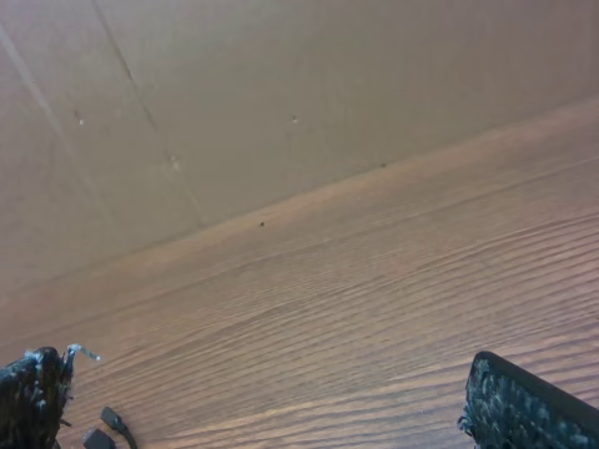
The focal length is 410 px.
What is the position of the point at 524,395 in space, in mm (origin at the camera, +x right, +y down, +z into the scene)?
(41, 32, 77)

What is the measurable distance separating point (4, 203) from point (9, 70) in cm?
21.1

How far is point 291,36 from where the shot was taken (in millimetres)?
531

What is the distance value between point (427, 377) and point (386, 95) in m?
0.405

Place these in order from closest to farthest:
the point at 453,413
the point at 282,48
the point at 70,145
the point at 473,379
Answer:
the point at 473,379 → the point at 453,413 → the point at 282,48 → the point at 70,145

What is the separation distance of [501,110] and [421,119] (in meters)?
0.112

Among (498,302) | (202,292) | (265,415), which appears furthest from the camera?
(202,292)

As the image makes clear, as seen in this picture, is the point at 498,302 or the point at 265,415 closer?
the point at 265,415

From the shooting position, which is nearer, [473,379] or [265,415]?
[473,379]

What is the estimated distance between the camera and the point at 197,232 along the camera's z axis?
0.636 meters

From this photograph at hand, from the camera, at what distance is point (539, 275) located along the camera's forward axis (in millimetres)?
332

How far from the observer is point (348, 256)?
0.443 m

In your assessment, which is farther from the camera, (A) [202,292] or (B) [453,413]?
(A) [202,292]

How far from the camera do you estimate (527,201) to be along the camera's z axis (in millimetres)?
420

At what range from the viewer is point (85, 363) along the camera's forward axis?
43.2 cm

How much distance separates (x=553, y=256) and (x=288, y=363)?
0.235 metres

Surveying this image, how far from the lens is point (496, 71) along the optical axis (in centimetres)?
56.4

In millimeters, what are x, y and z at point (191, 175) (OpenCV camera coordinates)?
(-165, -75, 608)

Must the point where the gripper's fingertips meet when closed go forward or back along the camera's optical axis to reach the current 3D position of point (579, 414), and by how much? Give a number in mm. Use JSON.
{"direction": "back", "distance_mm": 28}

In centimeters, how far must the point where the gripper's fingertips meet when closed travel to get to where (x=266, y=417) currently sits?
23.2

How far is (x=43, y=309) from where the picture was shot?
590 millimetres

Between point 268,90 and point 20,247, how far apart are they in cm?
48.9

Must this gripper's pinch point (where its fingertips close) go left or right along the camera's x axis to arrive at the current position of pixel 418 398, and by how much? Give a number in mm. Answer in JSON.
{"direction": "right", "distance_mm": 85}

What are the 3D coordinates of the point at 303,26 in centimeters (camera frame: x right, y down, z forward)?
(0.5, -25.8, 52.7)

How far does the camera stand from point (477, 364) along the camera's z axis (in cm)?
9.4

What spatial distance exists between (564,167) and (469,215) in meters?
0.119

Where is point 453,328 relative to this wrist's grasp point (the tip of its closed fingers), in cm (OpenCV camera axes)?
(12.3, 4.5, 22.0)
